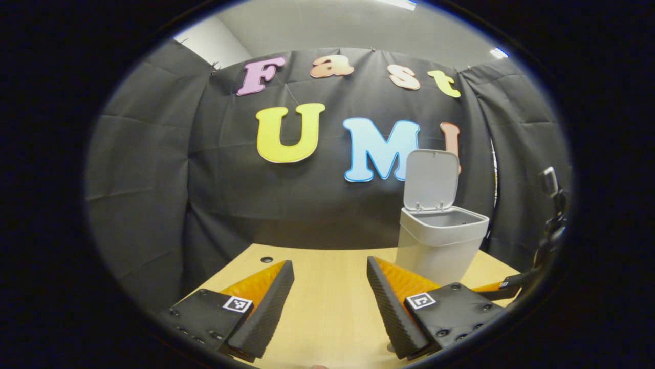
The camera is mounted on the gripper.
For pixel [384, 221] versus the bin located at [442, 241], closer to the camera is the bin located at [442, 241].
A straight line from the bin located at [442, 241] to pixel [438, 164] would be 30 centimeters long.
Pixel [396, 139] is at a depth of 74 centimeters.
As the crow flies, pixel [192, 153] to pixel [396, 139] is 120 centimeters.
